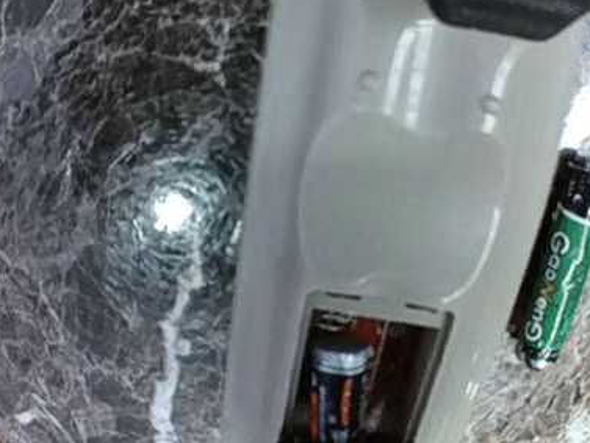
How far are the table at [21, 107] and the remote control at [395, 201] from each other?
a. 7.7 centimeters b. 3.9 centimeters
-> a
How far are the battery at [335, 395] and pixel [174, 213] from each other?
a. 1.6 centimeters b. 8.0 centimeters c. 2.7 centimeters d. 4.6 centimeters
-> d
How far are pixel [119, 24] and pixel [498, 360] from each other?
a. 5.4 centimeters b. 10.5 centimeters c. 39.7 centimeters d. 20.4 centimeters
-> b
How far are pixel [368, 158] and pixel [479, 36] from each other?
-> 2.3 centimeters
